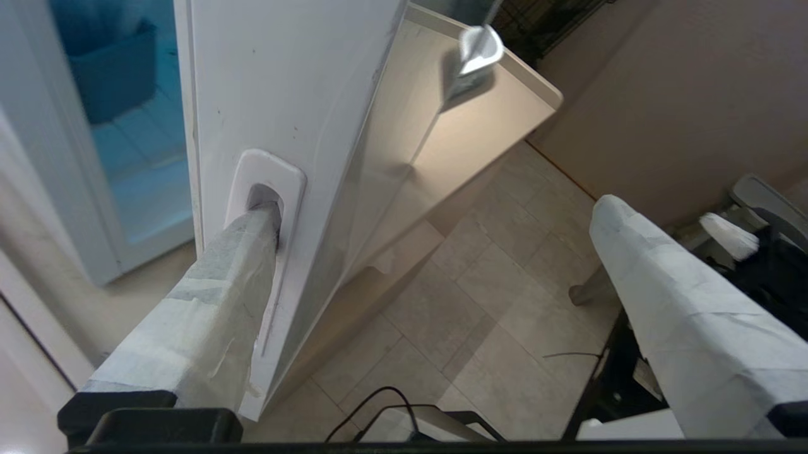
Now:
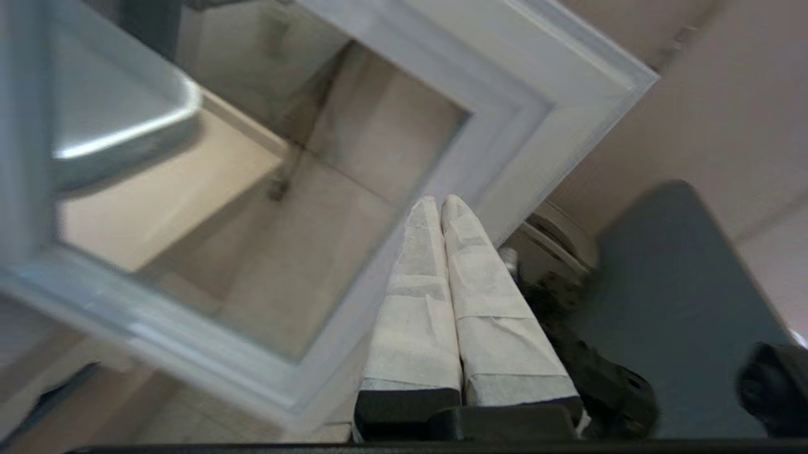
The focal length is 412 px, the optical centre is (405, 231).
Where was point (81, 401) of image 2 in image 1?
[346, 293]
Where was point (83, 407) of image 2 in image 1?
[348, 298]
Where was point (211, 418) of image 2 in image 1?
[407, 339]
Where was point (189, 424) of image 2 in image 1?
[391, 339]
